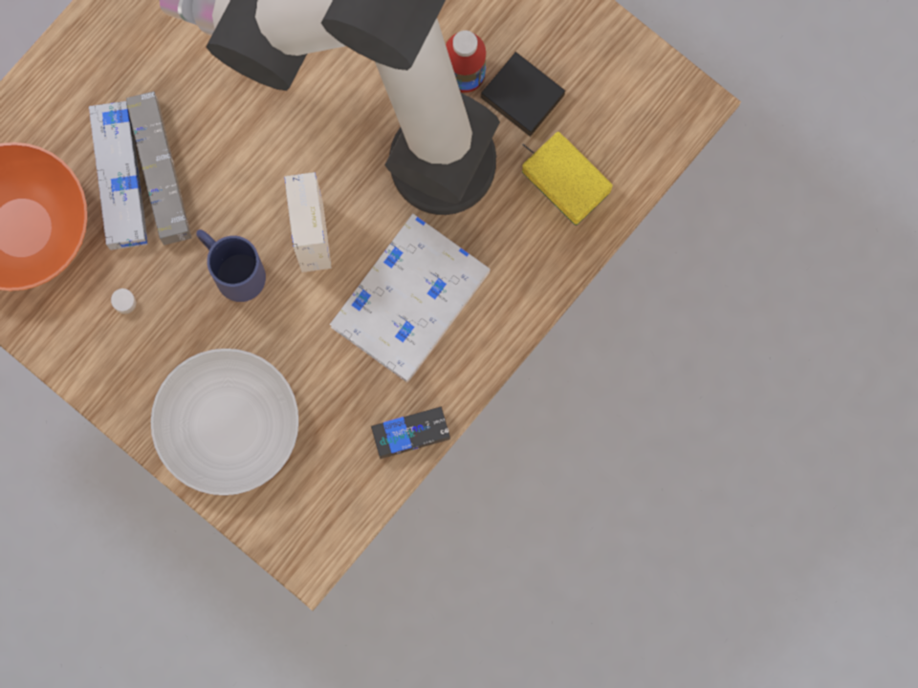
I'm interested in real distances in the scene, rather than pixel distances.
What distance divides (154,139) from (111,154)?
0.194 ft

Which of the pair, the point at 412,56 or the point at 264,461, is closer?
the point at 412,56

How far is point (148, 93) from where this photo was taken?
126.68 inches

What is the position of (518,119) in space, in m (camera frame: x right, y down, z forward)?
(0.077, -0.290, 3.230)

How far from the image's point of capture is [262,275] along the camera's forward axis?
3179mm

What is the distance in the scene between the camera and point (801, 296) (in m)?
4.00

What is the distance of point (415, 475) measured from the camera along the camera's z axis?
3186 millimetres

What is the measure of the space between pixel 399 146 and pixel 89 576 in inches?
44.98

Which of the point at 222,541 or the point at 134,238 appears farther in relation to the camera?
the point at 222,541

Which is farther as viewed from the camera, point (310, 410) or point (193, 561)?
point (193, 561)

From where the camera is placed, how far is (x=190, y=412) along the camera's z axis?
10.477 ft

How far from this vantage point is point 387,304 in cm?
319.7

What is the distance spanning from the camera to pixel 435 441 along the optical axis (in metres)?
3.17

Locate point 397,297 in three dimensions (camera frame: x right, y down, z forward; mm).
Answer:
(-79, -59, 3198)

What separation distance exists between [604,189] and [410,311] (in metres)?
0.29

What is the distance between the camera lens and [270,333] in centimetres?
321.5

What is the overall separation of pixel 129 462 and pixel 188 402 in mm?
794
